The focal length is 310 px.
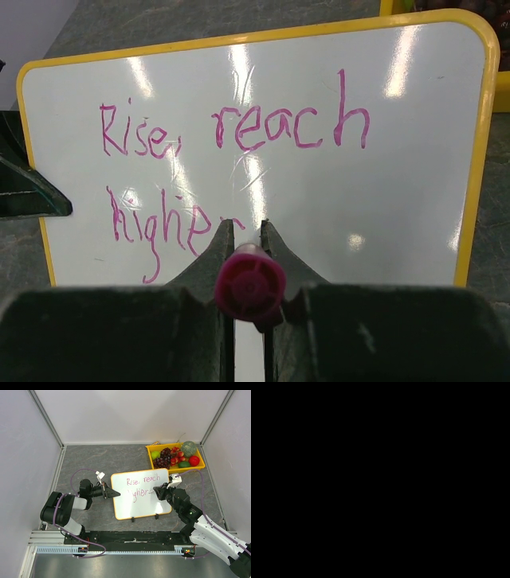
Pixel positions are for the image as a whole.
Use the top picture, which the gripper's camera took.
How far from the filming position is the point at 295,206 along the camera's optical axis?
199mm

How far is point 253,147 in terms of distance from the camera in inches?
8.02

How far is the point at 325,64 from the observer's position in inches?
6.93

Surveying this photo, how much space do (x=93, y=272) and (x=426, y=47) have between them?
1.029 feet

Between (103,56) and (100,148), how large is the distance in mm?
71

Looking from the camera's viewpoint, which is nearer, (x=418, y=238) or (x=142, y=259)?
(x=418, y=238)

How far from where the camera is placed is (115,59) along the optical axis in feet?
0.755

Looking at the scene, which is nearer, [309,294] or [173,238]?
[309,294]

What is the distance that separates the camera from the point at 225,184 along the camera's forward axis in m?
0.217

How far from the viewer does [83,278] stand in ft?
0.983

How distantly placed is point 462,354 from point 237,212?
0.603 ft

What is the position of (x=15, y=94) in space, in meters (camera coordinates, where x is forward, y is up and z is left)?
(0.638, 0.202, 0.493)

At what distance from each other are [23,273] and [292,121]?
45.1 cm

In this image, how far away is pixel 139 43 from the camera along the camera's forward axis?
21.64 inches

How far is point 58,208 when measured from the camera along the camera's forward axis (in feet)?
0.917

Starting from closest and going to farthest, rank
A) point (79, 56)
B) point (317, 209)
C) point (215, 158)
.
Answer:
point (317, 209) → point (215, 158) → point (79, 56)

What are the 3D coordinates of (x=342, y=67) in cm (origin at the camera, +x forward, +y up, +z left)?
(17.3, 6.9, -4.9)
